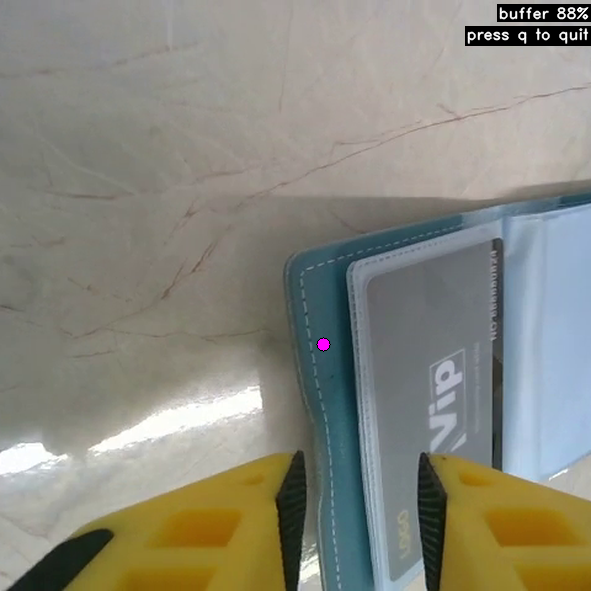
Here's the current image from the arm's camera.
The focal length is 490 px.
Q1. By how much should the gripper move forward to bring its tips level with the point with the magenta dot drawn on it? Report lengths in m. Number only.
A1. 0.023

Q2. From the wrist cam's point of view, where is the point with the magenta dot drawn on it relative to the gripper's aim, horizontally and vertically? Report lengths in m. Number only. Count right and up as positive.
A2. -0.009, +0.017

